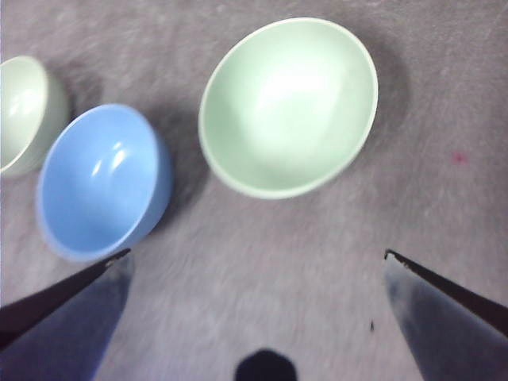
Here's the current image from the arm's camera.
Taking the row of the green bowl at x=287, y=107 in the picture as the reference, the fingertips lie below it.
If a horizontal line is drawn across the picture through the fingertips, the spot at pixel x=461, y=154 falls above it.
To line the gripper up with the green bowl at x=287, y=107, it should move 25 mm to the right and 25 mm up.
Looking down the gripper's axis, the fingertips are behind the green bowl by 206 mm.
